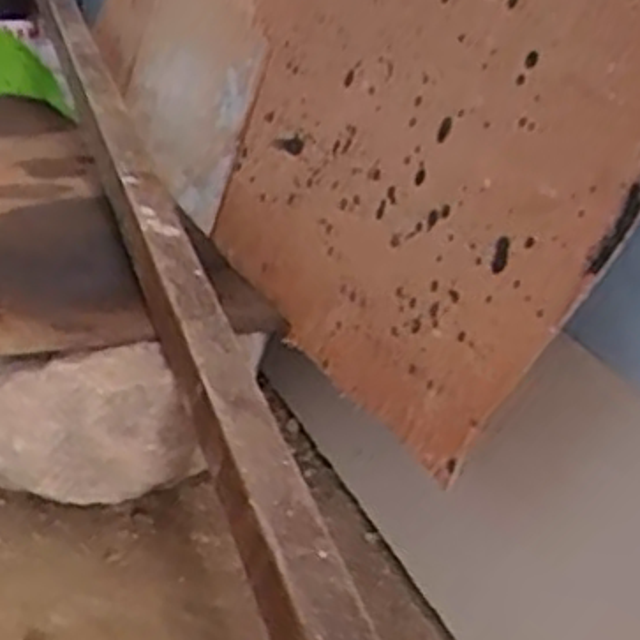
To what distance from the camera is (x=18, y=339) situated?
2.079ft

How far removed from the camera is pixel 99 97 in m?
0.933

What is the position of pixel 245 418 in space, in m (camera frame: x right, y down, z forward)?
(-0.040, 0.054, 0.545)

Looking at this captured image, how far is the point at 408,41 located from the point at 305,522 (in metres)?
0.329

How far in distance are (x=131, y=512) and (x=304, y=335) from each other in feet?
0.568

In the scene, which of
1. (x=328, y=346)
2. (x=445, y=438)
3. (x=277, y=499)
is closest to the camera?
(x=277, y=499)

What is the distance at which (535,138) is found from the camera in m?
0.532

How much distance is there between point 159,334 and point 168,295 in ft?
0.090

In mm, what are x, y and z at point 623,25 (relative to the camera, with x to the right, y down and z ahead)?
(143, -139, 505)

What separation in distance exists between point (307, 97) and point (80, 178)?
0.887ft

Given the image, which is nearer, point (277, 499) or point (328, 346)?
point (277, 499)

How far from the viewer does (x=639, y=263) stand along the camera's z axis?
1.744 ft

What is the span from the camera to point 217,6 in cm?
93.2

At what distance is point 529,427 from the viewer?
1.977 feet

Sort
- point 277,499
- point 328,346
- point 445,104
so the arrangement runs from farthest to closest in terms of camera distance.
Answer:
point 328,346
point 445,104
point 277,499

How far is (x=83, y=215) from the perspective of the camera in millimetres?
842

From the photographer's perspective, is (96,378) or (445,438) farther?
(96,378)

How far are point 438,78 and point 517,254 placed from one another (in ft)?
0.469

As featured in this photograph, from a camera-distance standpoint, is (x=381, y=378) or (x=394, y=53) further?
(x=394, y=53)

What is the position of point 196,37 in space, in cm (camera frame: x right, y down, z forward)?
(-11.7, -26.4, 95.3)

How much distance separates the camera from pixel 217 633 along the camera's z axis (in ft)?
1.930

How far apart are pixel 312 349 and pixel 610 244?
0.253m

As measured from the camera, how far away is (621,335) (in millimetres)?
560
